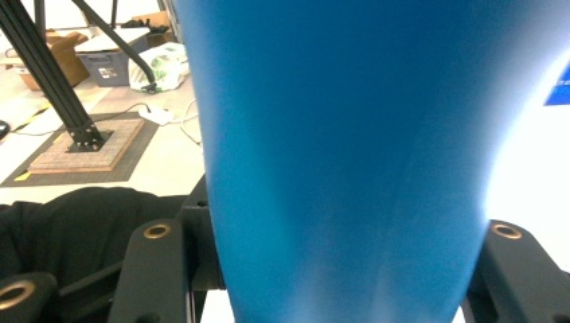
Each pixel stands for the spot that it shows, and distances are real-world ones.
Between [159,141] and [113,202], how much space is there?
1.464 meters

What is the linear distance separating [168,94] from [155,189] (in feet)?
3.722

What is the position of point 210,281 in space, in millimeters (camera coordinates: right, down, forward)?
(-20, 32, 78)

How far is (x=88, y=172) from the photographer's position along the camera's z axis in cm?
160.4

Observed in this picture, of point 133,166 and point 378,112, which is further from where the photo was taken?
point 133,166

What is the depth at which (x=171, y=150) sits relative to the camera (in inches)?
65.40

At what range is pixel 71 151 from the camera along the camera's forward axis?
1.775 m

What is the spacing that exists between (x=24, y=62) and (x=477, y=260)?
203.4 cm

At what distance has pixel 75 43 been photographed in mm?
2851

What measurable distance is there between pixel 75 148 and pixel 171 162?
72.5 centimetres

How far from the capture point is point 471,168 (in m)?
0.047

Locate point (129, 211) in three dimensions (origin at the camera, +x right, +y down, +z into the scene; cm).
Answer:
(-20.5, 6.7, 38.6)

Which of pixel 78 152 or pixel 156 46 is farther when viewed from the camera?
pixel 156 46

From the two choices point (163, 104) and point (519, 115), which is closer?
point (519, 115)

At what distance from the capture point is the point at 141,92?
2433mm

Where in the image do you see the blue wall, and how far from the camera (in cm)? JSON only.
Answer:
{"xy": [350, 155], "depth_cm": 4.3}

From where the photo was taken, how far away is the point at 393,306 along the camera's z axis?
0.061m

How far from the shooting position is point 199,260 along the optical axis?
0.259 feet
